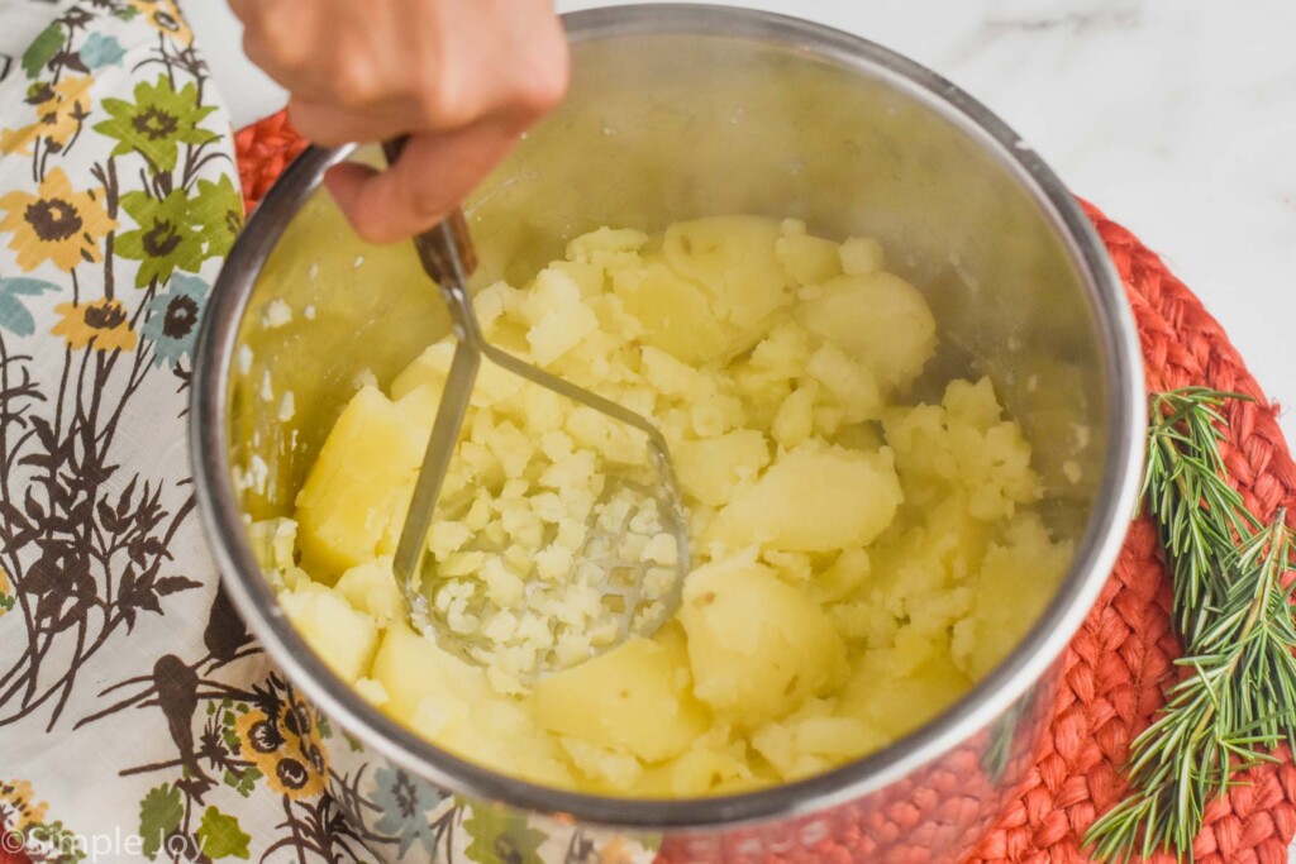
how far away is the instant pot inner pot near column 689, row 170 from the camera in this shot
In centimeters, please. ~50.1 centimetres
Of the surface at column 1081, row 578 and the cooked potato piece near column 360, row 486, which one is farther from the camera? The cooked potato piece near column 360, row 486
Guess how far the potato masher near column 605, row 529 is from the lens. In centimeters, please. ~49.7 centimetres
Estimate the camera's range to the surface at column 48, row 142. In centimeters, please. ~52.6 centimetres
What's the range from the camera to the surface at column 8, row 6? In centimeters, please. ~55.8 centimetres
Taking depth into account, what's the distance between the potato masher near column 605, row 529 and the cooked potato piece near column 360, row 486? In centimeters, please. ~6.9 centimetres
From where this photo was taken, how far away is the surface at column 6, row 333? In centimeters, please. ~50.7 centimetres
